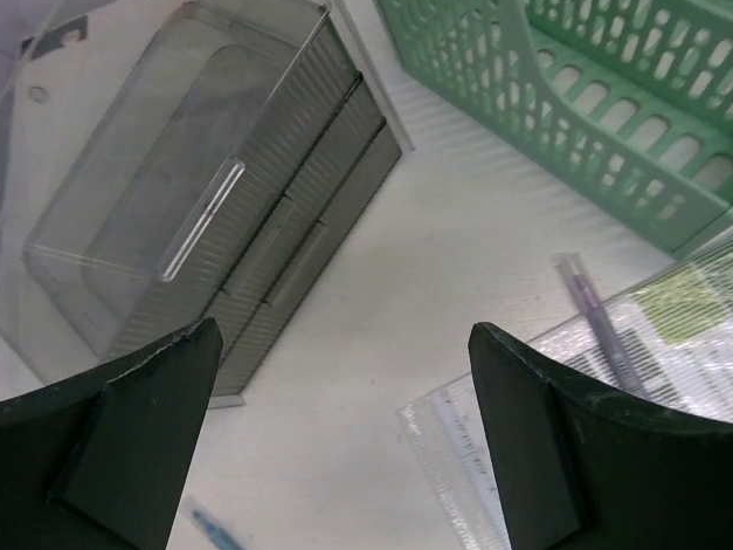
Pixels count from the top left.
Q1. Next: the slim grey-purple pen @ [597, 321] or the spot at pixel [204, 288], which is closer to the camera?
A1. the spot at pixel [204, 288]

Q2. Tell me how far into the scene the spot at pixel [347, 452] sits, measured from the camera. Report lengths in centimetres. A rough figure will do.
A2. 34 centimetres

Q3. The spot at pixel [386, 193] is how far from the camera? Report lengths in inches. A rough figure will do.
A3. 15 inches

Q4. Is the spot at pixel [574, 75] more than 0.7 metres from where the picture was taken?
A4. no

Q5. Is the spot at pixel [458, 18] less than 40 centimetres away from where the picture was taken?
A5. yes

